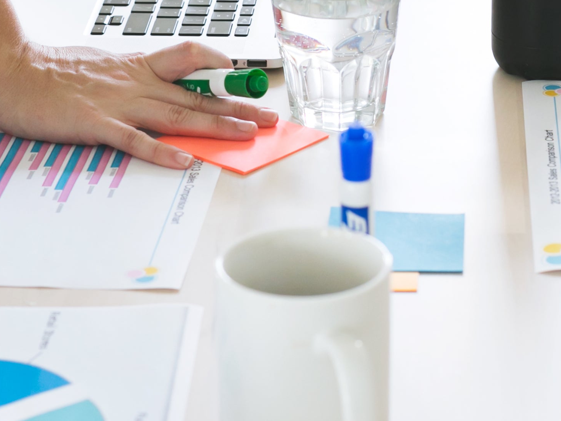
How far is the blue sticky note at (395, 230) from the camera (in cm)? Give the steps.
Edges: (328, 224), (464, 232)
Real size ≈ 8.7 cm
Apparent size = sqrt((464 - 328)^2 + (232 - 224)^2) = 136 px
Focal length ≈ 1170 px
Distance from the camera = focal length * real size / apparent size = 1170 * 8.7 / 136 = 74.8 cm
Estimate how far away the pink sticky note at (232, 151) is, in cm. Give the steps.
Edges: (158, 139), (327, 135)
Real size ≈ 12.2 cm
Apparent size = sqrt((327 - 158)^2 + (139 - 135)^2) = 169 px
Distance from the camera = focal length * real size / apparent size = 1170 * 12.2 / 169 = 84.5 cm
